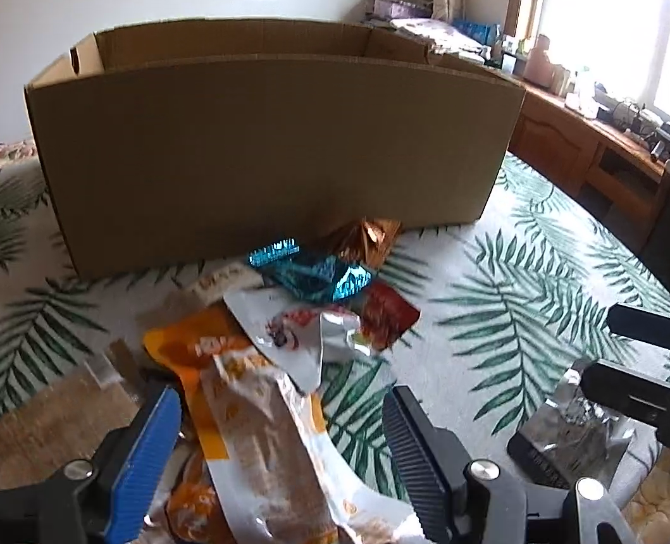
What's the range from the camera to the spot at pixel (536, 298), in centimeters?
25.3cm

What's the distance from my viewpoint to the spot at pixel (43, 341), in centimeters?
16.0cm

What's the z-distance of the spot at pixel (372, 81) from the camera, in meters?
0.187m

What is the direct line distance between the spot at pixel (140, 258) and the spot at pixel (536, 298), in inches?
10.3in

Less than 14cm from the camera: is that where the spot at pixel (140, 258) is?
no

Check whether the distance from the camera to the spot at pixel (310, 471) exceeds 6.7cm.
yes

